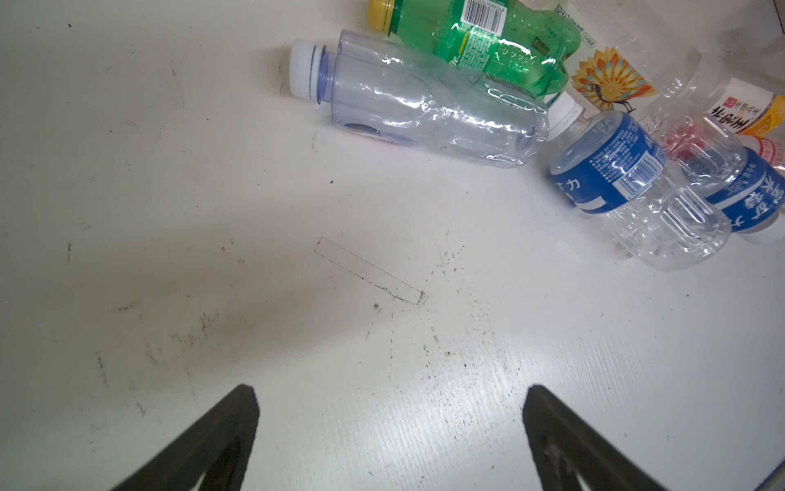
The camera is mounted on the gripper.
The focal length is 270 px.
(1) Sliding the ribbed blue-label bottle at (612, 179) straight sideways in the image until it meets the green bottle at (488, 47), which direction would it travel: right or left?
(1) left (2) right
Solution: (1) left
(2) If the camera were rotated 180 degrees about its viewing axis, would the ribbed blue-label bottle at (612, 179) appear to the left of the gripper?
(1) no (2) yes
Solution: (2) yes
